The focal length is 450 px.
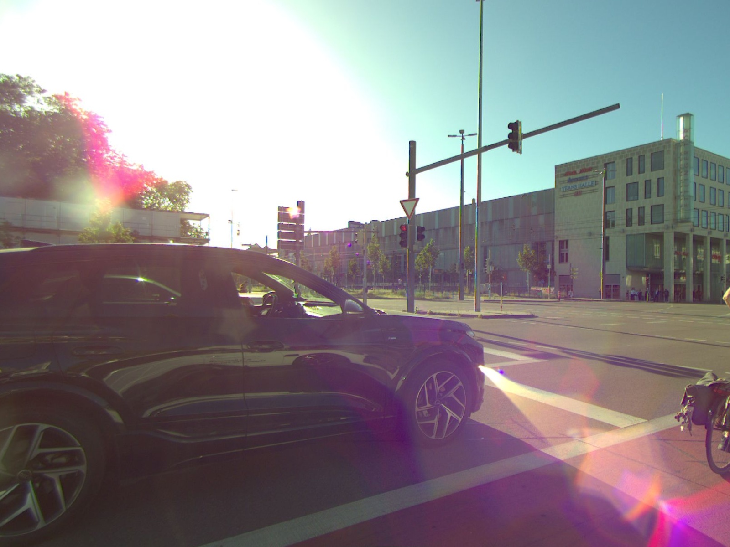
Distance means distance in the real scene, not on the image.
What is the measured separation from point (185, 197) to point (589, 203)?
60.7 meters

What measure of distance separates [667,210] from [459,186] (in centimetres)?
3646

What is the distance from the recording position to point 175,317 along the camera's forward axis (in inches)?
118

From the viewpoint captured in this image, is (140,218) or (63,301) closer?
(63,301)

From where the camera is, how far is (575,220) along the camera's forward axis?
69.0m

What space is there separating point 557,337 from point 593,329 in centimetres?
250

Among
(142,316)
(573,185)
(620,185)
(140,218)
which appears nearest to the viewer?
(142,316)

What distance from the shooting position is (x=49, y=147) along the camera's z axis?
4738 cm

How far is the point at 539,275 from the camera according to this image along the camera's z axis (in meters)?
70.3

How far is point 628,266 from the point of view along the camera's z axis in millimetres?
63580

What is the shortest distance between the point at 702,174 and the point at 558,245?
21.8m

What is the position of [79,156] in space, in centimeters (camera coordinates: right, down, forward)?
(-2984, -1182, 4892)

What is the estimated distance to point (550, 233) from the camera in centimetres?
7318

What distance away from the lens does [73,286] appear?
2.78 meters

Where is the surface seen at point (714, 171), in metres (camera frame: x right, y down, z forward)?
(52.46, -14.73, 64.69)

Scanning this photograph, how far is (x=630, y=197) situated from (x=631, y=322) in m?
56.6

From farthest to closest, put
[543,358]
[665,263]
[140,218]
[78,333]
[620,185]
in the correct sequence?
[620,185] → [665,263] → [140,218] → [543,358] → [78,333]

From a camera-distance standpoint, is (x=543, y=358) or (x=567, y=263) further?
(x=567, y=263)

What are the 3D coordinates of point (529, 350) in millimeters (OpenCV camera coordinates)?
(3228, 1453, 8601)

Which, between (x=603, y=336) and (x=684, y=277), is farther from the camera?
(x=684, y=277)

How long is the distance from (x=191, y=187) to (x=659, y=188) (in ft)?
217

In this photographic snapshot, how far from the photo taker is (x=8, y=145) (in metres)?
46.8

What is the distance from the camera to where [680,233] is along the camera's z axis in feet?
213
